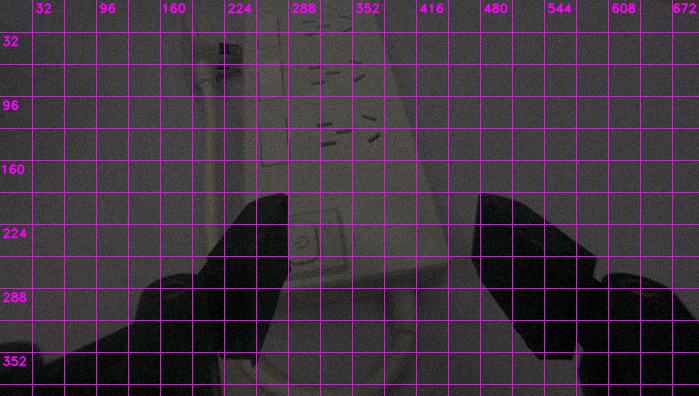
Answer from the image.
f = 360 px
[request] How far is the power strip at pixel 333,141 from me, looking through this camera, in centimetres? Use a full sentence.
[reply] The picture puts the power strip at pixel 333,141 at a depth of 17.8 cm.
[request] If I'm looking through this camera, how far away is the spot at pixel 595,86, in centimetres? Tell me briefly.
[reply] The spot at pixel 595,86 sits 22.8 cm from the camera.
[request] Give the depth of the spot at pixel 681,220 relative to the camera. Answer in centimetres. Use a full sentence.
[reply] In this image, the depth of the spot at pixel 681,220 is roughly 17.9 cm.
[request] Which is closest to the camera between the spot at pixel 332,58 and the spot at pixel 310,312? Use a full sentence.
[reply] Between the spot at pixel 332,58 and the spot at pixel 310,312, the one more in the foreground is the spot at pixel 310,312.
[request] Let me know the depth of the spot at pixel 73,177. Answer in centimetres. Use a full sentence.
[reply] The spot at pixel 73,177 has a depth from the camera of 20.6 cm.
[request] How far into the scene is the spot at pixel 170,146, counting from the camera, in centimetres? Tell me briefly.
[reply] The spot at pixel 170,146 sits 21.5 cm from the camera.
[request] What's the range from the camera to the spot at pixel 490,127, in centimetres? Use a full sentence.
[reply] The camera is separated from the spot at pixel 490,127 by 21.3 cm.
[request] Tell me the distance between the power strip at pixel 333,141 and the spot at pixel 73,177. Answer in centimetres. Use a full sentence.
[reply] The distance separating the power strip at pixel 333,141 and the spot at pixel 73,177 is roughly 15.6 cm.
